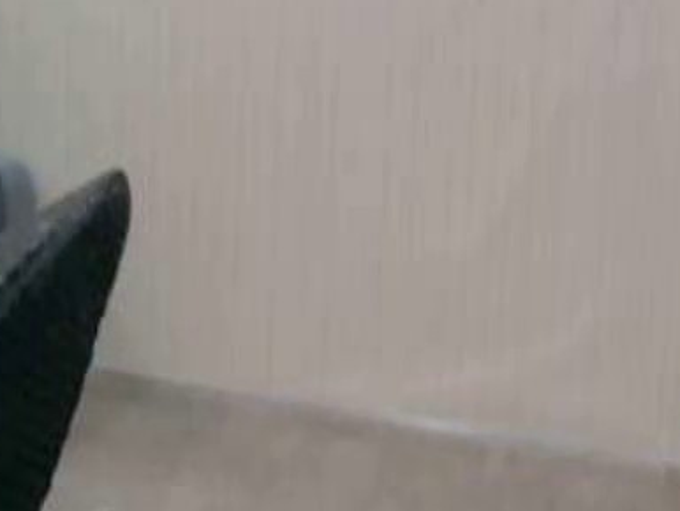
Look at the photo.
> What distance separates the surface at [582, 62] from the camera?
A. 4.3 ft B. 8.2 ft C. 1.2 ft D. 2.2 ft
A
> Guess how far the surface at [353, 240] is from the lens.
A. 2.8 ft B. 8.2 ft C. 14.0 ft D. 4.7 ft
D
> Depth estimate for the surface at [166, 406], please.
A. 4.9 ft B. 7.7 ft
A
